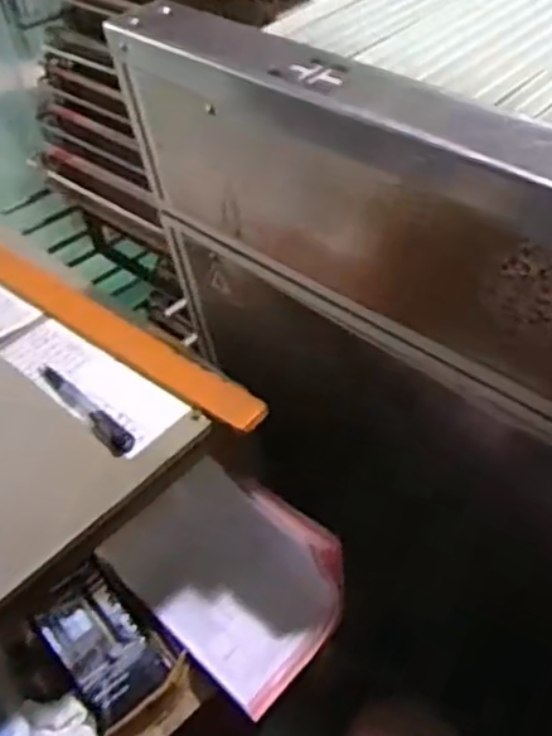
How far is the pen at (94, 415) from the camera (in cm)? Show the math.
Opposite edges: (39, 369), (130, 451)
True span across the line of sight ≈ 10.3 cm
Span in pixels = √((130 − 39)² + (451 − 369)²) = 122 px
Focal length ≈ 770 px
Distance = focal length × true span ÷ span in pixels = 770 × 10.3 ÷ 122 = 65.0 cm
